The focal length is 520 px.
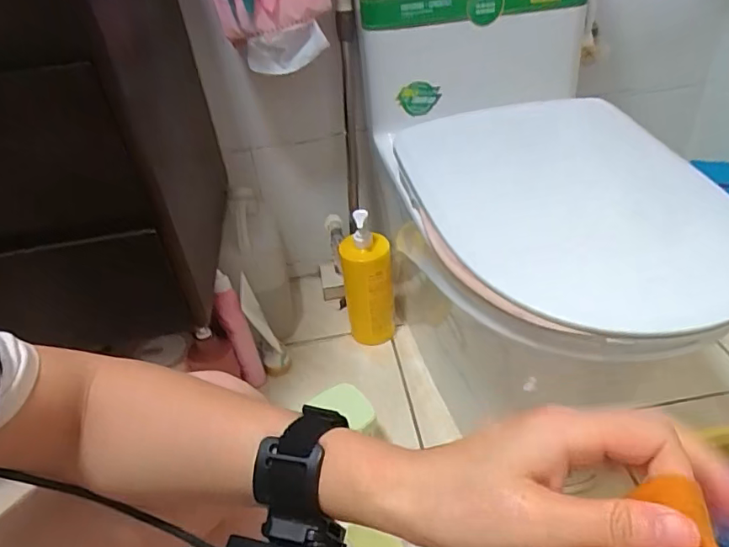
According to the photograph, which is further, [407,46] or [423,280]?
[423,280]

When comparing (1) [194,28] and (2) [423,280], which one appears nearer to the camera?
(1) [194,28]

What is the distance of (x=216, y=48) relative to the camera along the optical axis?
89.9 centimetres

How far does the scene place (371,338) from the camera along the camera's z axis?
3.457 ft

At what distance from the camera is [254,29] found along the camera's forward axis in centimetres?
83.0

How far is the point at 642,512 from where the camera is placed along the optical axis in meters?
0.20

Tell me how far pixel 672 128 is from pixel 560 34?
475mm

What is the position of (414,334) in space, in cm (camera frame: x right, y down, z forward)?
(11.2, 13.7, 116.7)

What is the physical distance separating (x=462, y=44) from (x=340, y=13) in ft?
0.71

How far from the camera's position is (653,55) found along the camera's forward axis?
1.10 metres

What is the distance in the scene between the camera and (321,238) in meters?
1.27

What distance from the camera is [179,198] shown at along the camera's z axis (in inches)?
33.46

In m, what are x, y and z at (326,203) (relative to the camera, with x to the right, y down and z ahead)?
(-0.087, -0.160, 1.180)

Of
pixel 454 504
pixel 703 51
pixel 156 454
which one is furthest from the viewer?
pixel 703 51

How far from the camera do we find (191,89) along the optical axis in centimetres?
98.9

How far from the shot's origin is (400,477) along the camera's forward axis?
242mm

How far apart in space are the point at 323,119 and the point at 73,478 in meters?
0.82

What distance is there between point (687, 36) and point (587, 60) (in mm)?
229

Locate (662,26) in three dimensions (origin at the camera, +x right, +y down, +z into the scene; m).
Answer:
(0.611, -0.506, 1.064)

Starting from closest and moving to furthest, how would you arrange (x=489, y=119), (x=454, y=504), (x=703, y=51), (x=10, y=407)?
(x=454, y=504)
(x=10, y=407)
(x=489, y=119)
(x=703, y=51)

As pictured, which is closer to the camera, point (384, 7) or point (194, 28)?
point (384, 7)

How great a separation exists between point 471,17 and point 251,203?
541mm

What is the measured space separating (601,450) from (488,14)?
782mm
